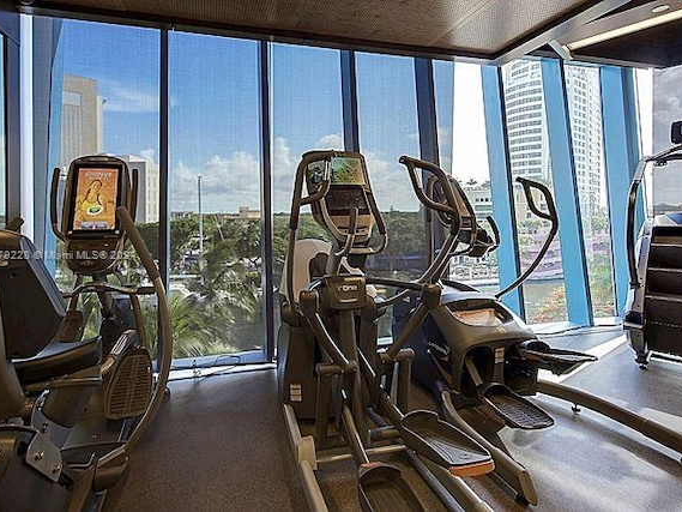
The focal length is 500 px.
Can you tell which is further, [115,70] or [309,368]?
[115,70]

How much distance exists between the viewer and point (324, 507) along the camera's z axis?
191 cm

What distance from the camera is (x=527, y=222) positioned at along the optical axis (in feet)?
18.5

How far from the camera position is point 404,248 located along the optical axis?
16.9ft

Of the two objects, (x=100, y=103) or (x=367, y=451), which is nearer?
(x=367, y=451)

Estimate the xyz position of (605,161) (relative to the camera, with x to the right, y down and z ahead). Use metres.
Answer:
(3.30, -1.18, 6.11)

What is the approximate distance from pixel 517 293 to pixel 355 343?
3.56 m

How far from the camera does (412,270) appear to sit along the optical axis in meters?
5.18

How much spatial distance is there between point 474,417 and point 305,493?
113cm

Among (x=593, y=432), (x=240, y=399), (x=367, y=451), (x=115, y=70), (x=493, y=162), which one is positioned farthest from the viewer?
(x=493, y=162)

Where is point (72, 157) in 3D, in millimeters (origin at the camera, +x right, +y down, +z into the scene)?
(-2239, -820, 4184)

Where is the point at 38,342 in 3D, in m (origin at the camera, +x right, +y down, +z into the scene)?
(-1.08, 0.31, 1.80)

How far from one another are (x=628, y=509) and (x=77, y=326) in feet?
10.0

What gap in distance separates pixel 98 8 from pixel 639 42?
547 centimetres

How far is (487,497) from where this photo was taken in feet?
7.33

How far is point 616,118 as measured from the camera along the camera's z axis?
20.0ft

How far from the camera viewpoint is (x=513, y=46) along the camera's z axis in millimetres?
4076

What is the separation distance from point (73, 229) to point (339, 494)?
2.14m

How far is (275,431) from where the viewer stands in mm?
3066

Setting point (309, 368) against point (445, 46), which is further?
point (445, 46)

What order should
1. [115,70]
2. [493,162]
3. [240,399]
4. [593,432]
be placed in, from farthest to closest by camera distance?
[493,162] → [115,70] → [240,399] → [593,432]

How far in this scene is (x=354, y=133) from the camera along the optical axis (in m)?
4.92

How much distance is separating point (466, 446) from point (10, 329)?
170cm
